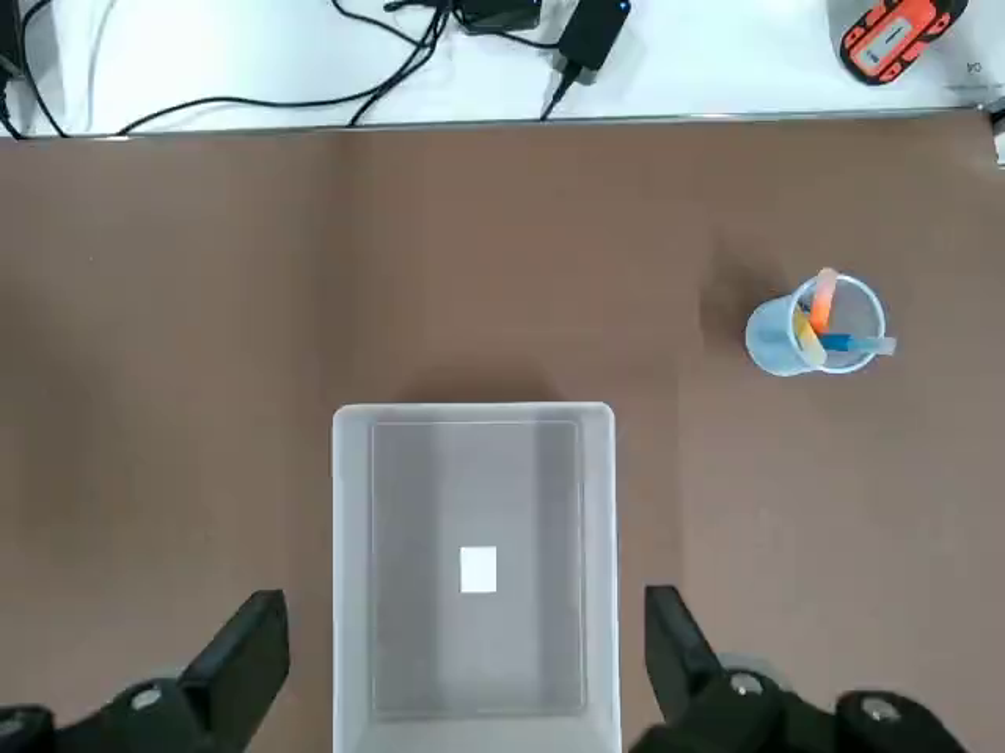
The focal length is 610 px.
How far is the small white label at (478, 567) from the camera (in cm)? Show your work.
Physical size ≈ 4.6 cm
Edge pixels: (478, 546), (478, 593)
Size in pixels = 593 - 546 = 47 px
Depth = focal length × physical size / size in pixels = 610 × 4.6 / 47 = 59.7 cm
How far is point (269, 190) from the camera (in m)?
0.626
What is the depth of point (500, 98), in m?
0.645
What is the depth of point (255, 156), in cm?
62.8
